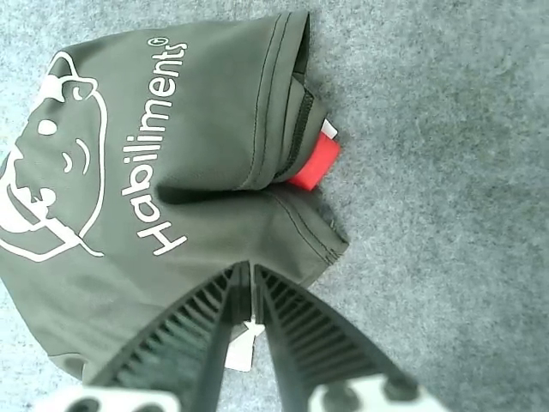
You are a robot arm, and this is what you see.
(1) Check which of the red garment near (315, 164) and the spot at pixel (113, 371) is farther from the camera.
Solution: The red garment near (315, 164)
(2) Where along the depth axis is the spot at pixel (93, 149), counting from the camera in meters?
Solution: ~0.210 m
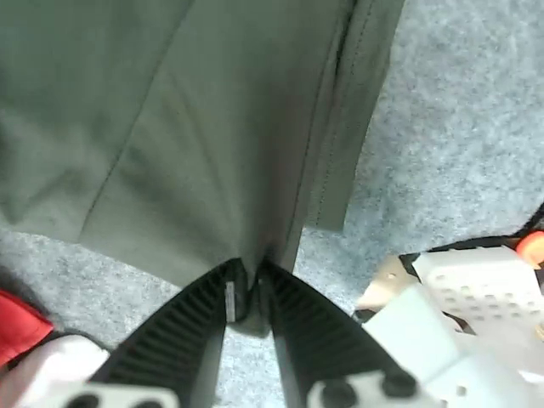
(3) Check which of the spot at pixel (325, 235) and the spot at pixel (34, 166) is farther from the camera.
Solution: The spot at pixel (325, 235)
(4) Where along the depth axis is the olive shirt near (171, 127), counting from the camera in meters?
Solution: ~0.159 m
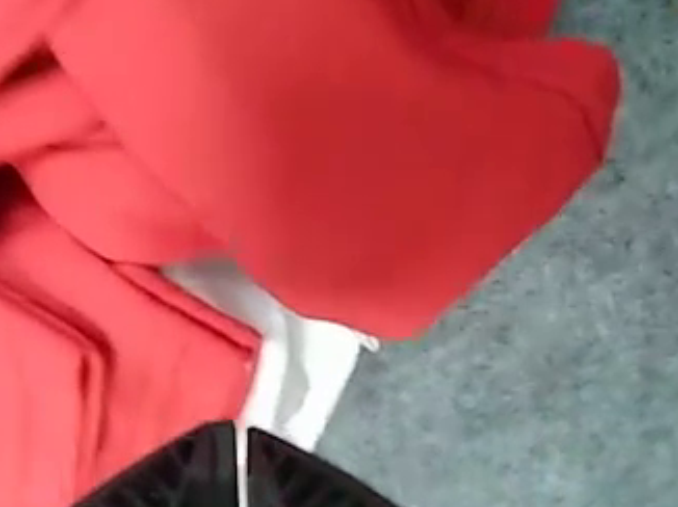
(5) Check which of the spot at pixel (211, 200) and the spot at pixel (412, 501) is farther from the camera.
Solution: The spot at pixel (412, 501)
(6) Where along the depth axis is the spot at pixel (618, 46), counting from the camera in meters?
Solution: ~0.215 m
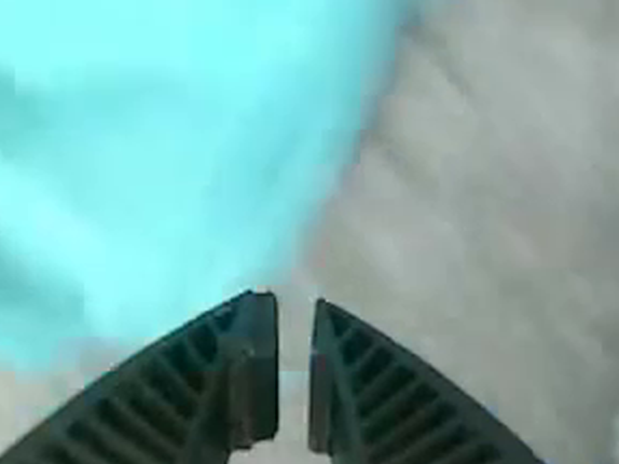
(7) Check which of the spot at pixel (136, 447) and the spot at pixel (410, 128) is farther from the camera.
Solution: The spot at pixel (410, 128)
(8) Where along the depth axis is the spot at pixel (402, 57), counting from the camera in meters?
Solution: ~0.204 m
